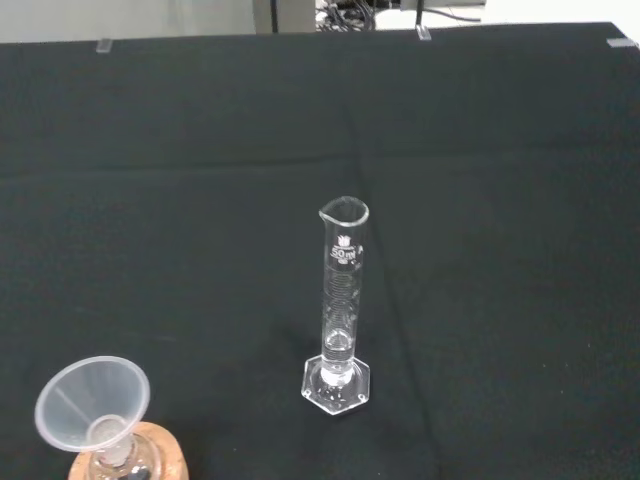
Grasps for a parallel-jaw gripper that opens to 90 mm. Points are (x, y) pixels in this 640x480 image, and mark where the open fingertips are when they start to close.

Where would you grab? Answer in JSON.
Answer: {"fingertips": [[314, 222], [378, 266]]}

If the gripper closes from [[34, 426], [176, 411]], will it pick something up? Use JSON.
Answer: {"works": true}

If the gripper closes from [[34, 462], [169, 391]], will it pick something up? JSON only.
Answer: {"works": true}

